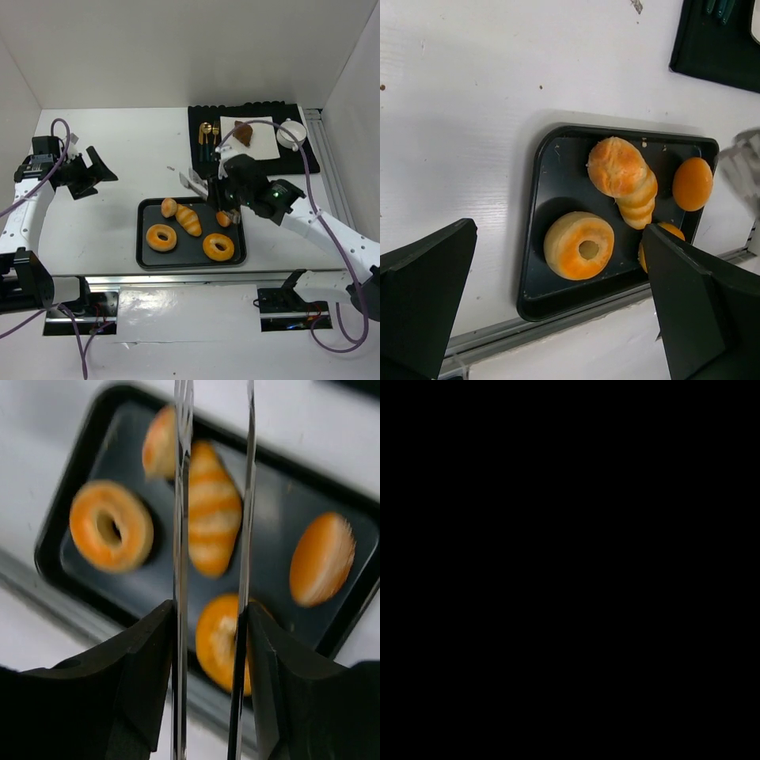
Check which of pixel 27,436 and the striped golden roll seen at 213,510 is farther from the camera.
pixel 27,436
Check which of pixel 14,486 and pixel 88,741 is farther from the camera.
pixel 14,486
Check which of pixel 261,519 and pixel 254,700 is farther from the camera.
pixel 261,519
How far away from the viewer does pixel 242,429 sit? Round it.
31 cm
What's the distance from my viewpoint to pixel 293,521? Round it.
30 cm
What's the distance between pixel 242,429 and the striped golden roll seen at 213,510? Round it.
9 cm
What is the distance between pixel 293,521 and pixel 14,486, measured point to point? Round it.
34 cm
